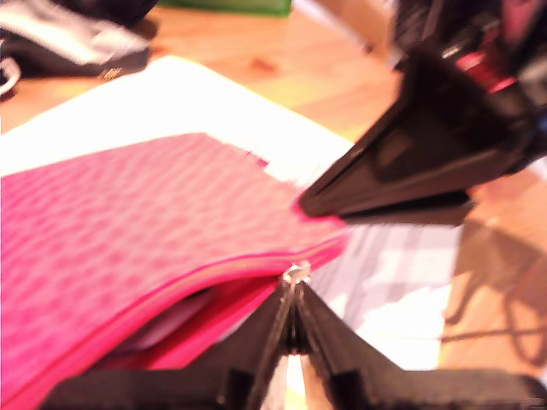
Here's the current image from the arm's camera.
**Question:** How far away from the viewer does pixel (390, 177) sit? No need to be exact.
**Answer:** 6 inches

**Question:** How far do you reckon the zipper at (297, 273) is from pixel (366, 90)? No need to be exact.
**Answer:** 13 inches

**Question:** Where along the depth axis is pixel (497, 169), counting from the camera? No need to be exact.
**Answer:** 6 inches

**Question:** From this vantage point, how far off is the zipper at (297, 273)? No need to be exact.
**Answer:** 6 inches

